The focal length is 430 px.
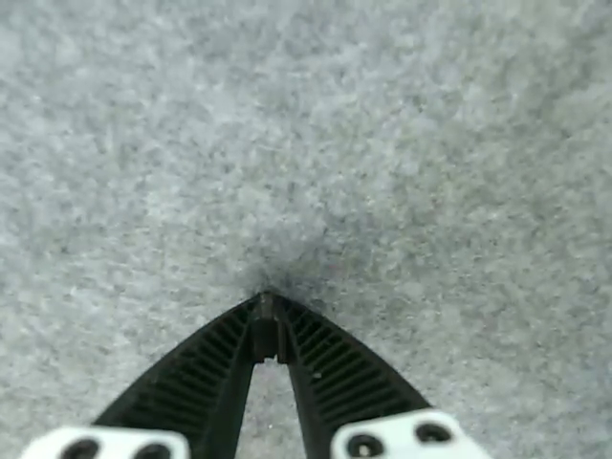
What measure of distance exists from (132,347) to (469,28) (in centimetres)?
11.6

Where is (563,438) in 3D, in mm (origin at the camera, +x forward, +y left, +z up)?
(141, -87, -69)

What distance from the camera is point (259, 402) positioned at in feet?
0.44

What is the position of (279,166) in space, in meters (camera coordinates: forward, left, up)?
(0.101, 0.004, 0.014)

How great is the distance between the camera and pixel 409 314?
0.392 ft

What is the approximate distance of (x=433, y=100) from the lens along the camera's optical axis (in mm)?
95

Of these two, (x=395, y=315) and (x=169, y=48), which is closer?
(x=169, y=48)

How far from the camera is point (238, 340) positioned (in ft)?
0.33

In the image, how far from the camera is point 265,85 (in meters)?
0.09

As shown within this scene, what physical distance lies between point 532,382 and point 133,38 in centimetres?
14.0

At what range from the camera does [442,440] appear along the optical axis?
2.94 inches

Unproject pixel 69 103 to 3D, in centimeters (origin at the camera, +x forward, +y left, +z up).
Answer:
(9.5, 4.9, 2.7)

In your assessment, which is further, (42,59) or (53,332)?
(53,332)

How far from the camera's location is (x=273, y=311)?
10.9 cm

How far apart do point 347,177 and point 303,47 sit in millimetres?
30

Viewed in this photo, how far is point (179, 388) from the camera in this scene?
86 millimetres

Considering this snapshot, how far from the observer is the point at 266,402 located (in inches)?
5.28

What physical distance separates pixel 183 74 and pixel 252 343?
0.07 metres

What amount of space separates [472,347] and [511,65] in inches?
2.99

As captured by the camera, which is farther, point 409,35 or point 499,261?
point 499,261
